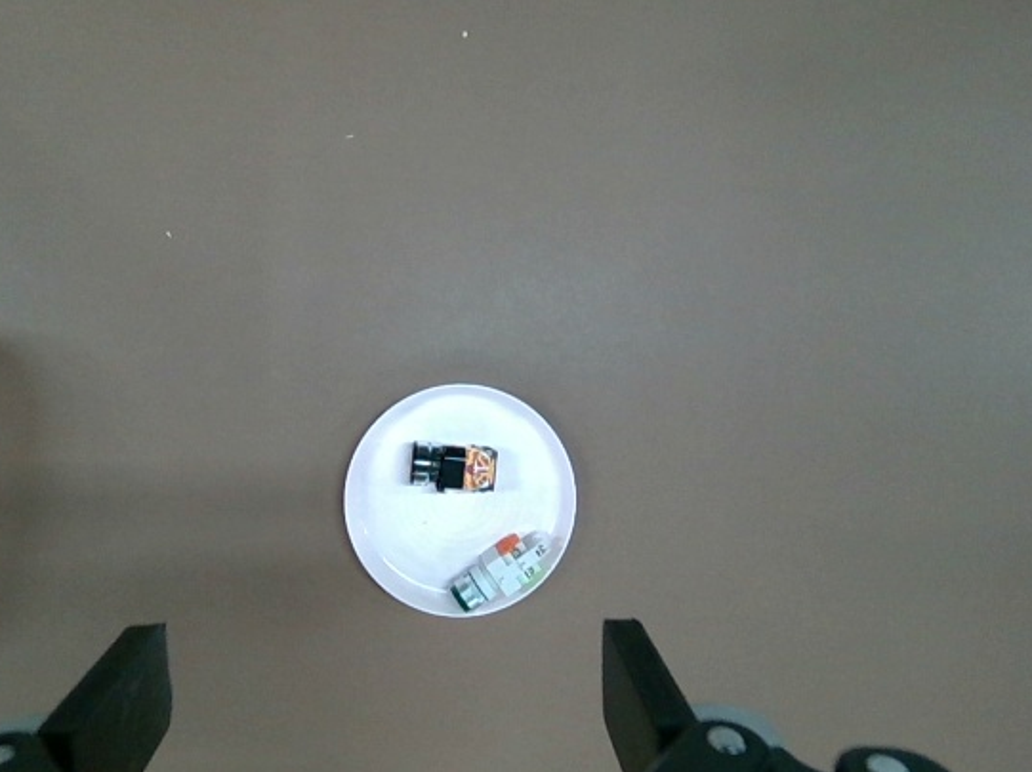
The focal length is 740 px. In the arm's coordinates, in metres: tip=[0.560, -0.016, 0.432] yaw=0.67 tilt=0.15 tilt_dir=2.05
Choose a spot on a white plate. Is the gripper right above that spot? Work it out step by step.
White plate: at (420, 540)
Spot straight below the gripper: (400, 460)
Offset right in the image ≈ 0.015 m
Offset up in the image ≈ -0.065 m
Image right, in the arm's axes = (cos(yaw), sin(yaw)) = (cos(0.67), sin(0.67)) = (0.784, 0.621)
Image up, in the arm's axes = (-sin(yaw), cos(yaw)) = (-0.621, 0.784)
Move = offset right · image right + offset up · image up = 0.015 · (0.784, 0.621) + (-0.065) · (-0.621, 0.784) = (0.052, -0.042) m
Goal = tip + move = (0.560, -0.016) + (0.052, -0.042) = (0.612, -0.058) m
Length of the move = √(0.052² + (-0.042)²) = 0.067 m
Lined up (within 0.02 m)? 0.067 ≥ 0.02, so no
